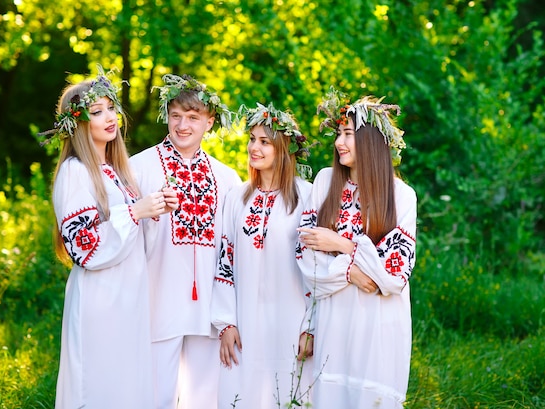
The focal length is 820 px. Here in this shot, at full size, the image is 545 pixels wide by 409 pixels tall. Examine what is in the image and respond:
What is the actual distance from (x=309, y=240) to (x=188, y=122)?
106cm

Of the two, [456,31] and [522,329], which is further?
[456,31]

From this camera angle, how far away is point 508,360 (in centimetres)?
558

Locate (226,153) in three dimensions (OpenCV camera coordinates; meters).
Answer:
(-0.40, -0.44, 7.02)

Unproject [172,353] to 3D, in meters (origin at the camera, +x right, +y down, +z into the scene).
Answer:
(-0.55, 0.82, 4.47)

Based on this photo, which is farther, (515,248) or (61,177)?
(515,248)

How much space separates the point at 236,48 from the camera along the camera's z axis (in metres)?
9.69

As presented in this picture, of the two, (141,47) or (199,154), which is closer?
(199,154)

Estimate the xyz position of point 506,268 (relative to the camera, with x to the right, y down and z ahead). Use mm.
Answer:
(2158, 590, 7522)

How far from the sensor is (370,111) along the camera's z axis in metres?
4.14

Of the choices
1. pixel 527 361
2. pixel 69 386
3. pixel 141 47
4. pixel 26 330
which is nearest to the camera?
pixel 69 386

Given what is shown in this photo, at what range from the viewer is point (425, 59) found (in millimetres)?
8030

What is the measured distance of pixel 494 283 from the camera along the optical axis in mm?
6807

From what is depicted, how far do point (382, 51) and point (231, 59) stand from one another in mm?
2888

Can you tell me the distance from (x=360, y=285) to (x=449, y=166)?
14.1 feet

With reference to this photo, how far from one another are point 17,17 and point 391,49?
4.51 meters

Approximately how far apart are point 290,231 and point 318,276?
41 centimetres

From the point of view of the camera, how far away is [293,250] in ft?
14.4

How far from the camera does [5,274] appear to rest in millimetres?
6990

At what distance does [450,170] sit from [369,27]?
63.6 inches

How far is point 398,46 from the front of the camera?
8265mm

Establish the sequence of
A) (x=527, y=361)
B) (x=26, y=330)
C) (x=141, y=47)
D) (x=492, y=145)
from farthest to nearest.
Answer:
1. (x=141, y=47)
2. (x=492, y=145)
3. (x=26, y=330)
4. (x=527, y=361)

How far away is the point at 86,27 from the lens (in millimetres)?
11947
